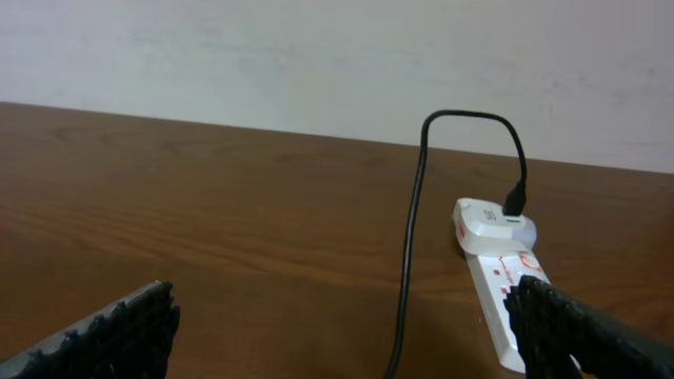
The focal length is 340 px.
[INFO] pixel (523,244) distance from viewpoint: 31.6 centimetres
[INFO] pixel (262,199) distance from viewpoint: 42.7 centimetres
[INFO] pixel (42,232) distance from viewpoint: 36.3 centimetres
